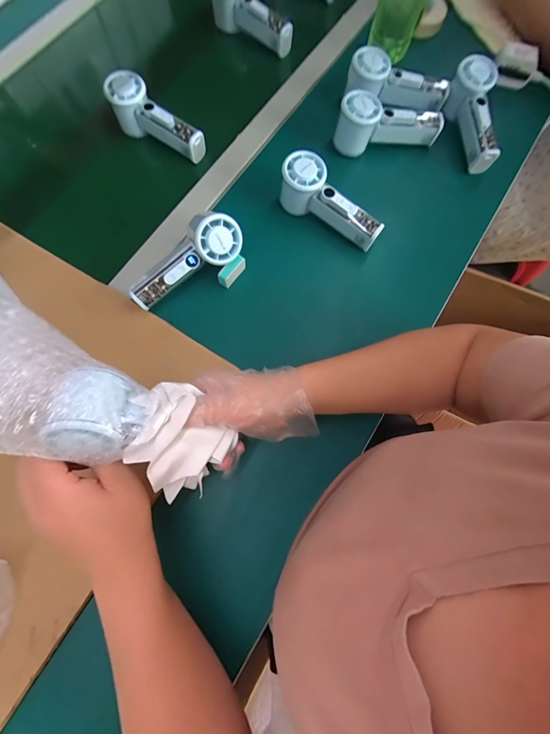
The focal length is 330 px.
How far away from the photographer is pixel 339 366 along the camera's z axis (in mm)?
332

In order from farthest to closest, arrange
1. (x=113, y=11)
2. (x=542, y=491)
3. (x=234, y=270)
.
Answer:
(x=113, y=11) > (x=234, y=270) > (x=542, y=491)

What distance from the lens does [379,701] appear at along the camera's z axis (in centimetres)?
17.3

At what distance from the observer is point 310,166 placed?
0.413 m

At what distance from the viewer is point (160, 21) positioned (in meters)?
0.827

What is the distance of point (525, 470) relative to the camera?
20.3cm

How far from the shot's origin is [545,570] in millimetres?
174

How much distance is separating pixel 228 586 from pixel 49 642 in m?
0.176

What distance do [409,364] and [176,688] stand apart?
341 mm

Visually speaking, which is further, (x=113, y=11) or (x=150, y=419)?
(x=113, y=11)

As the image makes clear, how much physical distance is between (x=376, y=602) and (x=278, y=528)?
19.4 cm

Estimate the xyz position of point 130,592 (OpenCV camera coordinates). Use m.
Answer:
(-0.115, 0.179, 0.260)

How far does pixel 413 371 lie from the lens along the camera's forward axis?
12.99 inches

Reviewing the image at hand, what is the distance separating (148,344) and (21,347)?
164 mm

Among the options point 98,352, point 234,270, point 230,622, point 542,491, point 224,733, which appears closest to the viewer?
point 542,491

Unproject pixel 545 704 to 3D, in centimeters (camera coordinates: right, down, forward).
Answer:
(12.0, 15.0, 14.5)

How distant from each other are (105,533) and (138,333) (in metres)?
0.222

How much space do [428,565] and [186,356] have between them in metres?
0.314

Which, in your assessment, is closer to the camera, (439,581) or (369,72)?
(439,581)

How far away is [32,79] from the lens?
68.7cm

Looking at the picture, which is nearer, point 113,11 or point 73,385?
point 73,385

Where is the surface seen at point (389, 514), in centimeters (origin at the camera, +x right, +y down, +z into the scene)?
(8.3, 10.7, 23.8)

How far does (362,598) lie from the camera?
215mm
